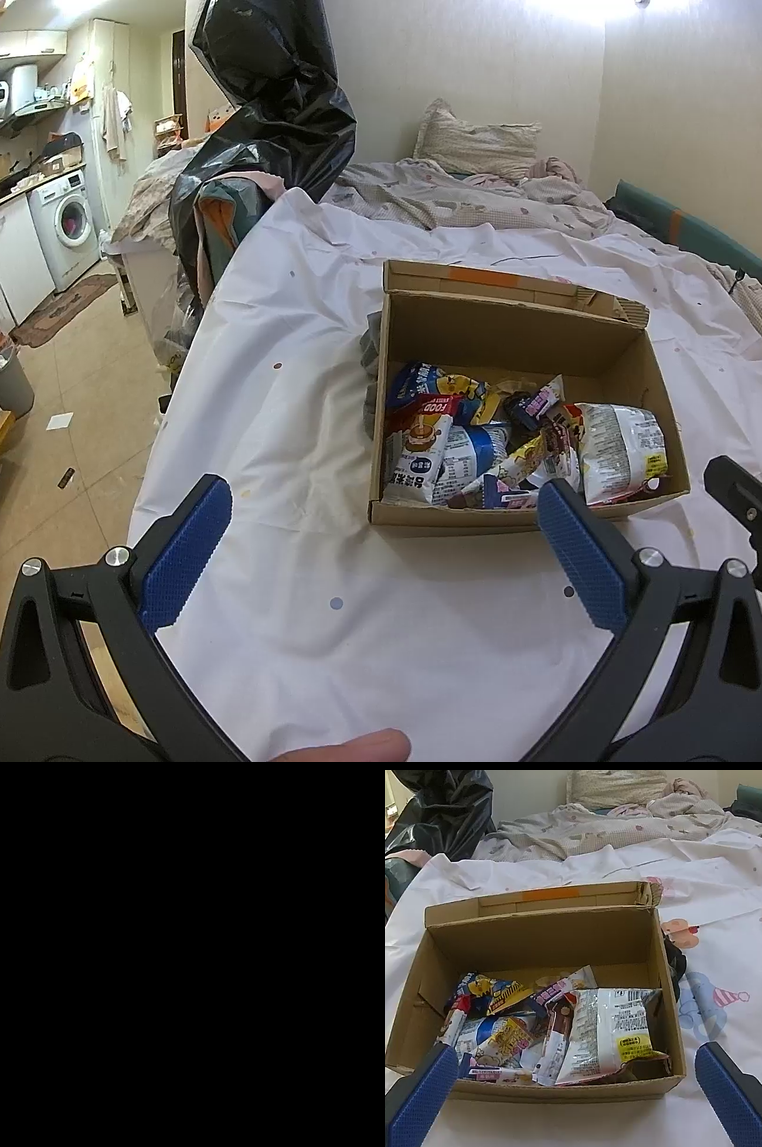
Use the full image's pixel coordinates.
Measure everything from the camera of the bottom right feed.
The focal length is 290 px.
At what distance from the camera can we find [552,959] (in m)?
0.378

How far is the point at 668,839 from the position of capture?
815 mm

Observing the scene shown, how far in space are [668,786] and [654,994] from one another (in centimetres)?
152.1

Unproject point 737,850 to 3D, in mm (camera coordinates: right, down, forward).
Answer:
(439, -291, 647)

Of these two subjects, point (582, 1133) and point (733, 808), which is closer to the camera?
point (582, 1133)

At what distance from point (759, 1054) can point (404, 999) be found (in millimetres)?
400

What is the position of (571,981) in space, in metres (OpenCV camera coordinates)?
(-0.003, 0.027, 0.339)

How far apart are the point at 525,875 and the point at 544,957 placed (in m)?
0.507

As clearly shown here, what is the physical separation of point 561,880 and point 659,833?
0.386 m

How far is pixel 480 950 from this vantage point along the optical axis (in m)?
0.363

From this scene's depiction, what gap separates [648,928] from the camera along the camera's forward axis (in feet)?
1.058

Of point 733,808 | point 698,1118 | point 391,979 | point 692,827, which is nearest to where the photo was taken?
point 698,1118

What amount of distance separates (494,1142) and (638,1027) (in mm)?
186

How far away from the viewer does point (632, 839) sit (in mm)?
884

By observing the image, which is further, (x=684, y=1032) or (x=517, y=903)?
(x=517, y=903)

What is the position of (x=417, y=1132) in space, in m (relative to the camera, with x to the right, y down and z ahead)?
(-0.049, 0.054, 0.068)

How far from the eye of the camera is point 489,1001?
32.5 cm

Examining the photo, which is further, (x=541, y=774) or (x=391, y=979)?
(x=541, y=774)

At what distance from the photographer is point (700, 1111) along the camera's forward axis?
237 millimetres

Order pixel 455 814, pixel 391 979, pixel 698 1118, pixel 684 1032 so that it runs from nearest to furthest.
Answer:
pixel 698 1118 → pixel 684 1032 → pixel 391 979 → pixel 455 814

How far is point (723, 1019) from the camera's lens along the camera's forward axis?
1.032ft

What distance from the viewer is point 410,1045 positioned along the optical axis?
27.5 centimetres

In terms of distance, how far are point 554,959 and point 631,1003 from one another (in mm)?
159
